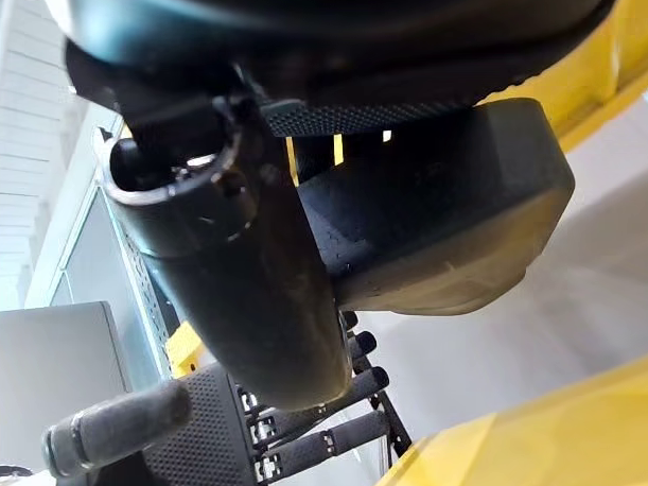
So how far away from us is the spot at <255, 253> in this picture, in inches? Answer: 2.5 in
Along the camera's viewing axis, how much farther is the spot at <140, 400> than the spot at <154, 52>, in inches? Answer: 2.7 in
i need the depth for the spot at <132, 180>
(Unit: inches) Answer: 2.3 in
From the camera, how far is the spot at <407, 11>, in inches? Answer: 1.8 in
I need to know if the spot at <215, 117> is closer than 1 in to the camera. Answer: no
Depth reading at the spot at <393, 115>, in inches? Answer: 2.5 in
